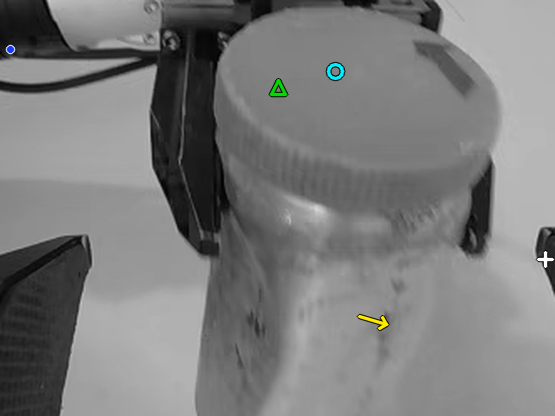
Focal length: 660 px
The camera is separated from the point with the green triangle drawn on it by 0.103 m.
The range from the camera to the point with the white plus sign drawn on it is 0.102 m.
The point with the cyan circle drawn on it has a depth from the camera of 0.108 m.
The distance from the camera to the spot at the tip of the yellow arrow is 0.123 m.
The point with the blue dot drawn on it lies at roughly 0.247 m from the camera.
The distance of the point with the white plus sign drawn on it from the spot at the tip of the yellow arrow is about 0.032 m.
